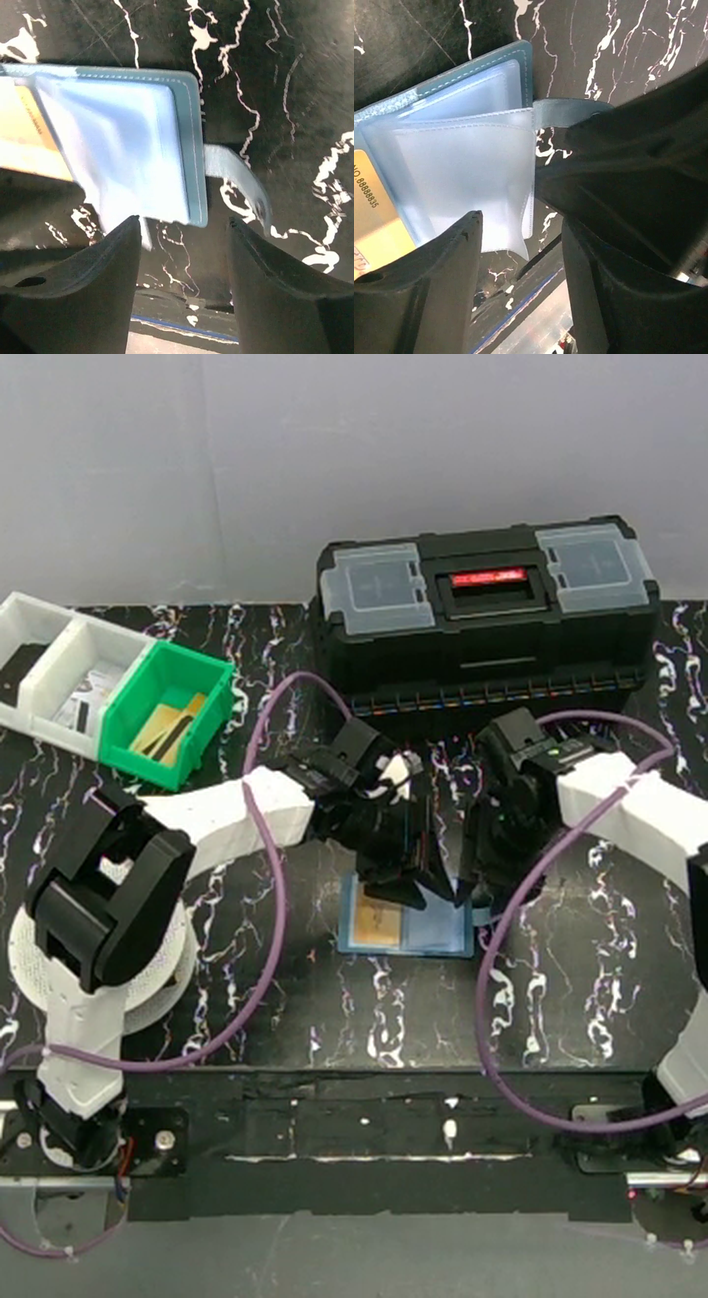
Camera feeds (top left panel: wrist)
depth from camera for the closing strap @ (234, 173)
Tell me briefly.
17.2 centimetres or so.
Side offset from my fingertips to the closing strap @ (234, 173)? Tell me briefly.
From here, 2.8 centimetres to the right.
